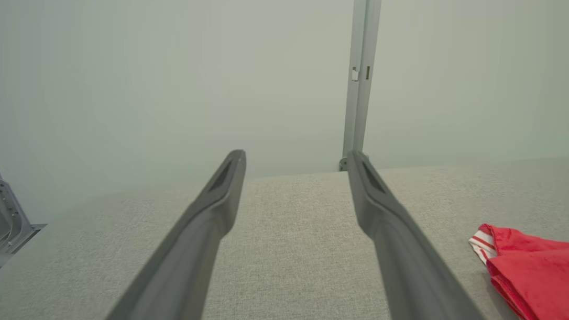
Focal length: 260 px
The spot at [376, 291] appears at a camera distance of 24.3 centimetres.
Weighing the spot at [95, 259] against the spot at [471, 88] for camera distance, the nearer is the spot at [95, 259].
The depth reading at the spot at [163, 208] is 37.2 centimetres.
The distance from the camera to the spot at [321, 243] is 29.6 centimetres.
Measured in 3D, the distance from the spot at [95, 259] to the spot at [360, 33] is 67.2 centimetres.
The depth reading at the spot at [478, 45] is 64.9 centimetres.
